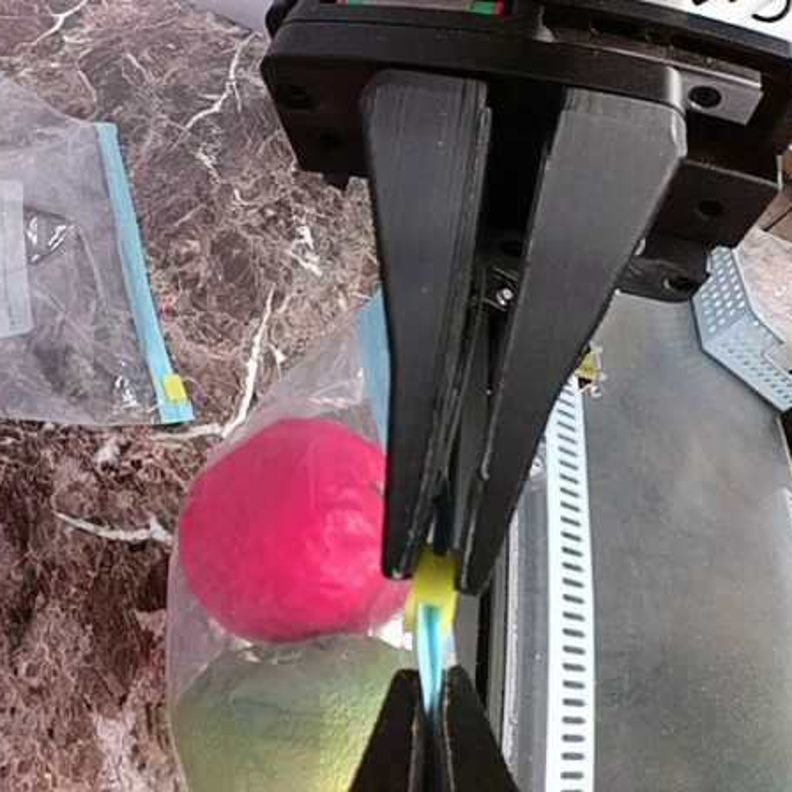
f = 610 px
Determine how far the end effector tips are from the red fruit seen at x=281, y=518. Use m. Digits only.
0.071
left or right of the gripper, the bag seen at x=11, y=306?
left
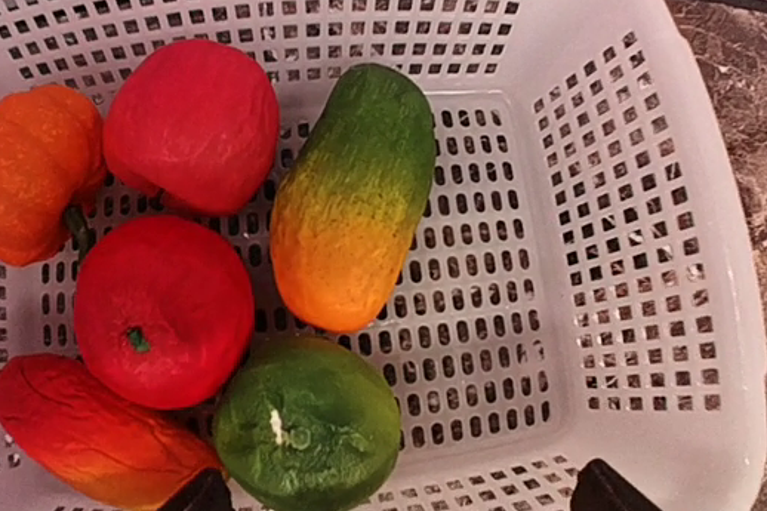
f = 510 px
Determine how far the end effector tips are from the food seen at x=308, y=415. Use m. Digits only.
0.083
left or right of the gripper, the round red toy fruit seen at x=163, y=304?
left
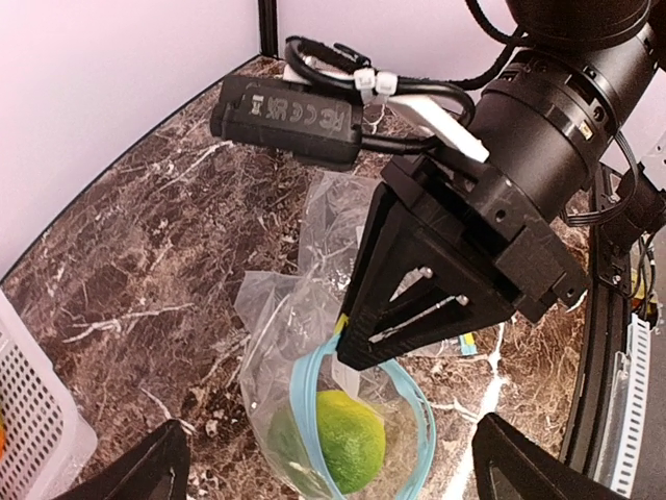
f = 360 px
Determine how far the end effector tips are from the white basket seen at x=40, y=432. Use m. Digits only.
0.372
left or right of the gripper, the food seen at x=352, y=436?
right
